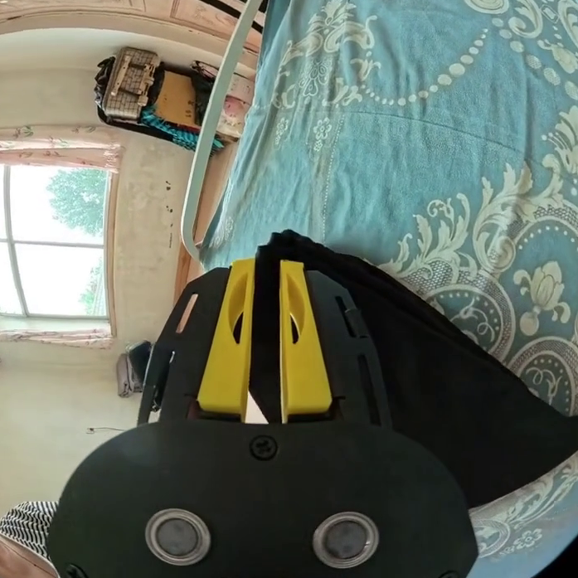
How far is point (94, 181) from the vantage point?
2.216 m

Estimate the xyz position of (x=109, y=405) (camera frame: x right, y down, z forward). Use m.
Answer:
(-3.223, 2.260, 3.213)

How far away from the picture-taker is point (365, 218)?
32.0 cm

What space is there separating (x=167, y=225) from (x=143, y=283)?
110.6 centimetres

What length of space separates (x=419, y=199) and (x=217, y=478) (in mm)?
318

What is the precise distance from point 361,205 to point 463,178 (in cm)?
14.8

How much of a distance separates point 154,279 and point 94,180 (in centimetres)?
186.8

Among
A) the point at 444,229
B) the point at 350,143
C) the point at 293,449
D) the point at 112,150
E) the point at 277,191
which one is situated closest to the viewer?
the point at 293,449

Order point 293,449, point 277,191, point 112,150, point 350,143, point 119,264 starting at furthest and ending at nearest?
point 119,264, point 112,150, point 277,191, point 350,143, point 293,449

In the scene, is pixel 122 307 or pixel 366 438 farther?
pixel 122 307

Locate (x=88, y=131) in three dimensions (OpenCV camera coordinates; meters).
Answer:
(-2.325, -1.828, 1.669)

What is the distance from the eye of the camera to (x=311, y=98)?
377 mm

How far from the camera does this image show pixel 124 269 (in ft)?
10.207

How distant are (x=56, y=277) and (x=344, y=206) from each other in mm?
4479

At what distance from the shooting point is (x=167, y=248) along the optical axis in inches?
130.92

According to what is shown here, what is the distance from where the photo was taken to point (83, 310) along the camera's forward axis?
3.194 metres

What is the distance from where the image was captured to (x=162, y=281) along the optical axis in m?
3.602

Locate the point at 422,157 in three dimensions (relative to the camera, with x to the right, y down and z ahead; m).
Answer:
(0.174, -0.160, 0.243)

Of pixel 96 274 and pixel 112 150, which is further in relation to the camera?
pixel 96 274

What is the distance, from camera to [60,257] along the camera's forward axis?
2497 mm

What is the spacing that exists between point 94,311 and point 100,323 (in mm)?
266

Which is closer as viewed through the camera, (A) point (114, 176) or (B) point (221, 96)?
(B) point (221, 96)

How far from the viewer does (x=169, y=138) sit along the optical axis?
1.999m
